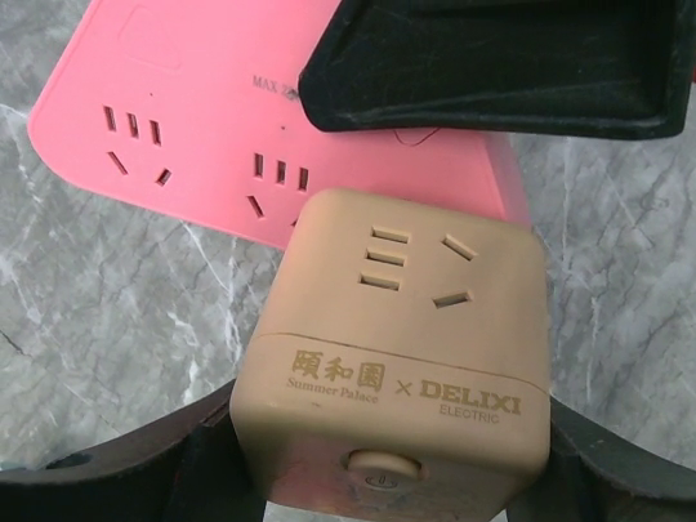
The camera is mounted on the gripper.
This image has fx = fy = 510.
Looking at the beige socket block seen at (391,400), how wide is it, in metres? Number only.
0.058
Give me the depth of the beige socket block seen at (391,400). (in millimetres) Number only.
90
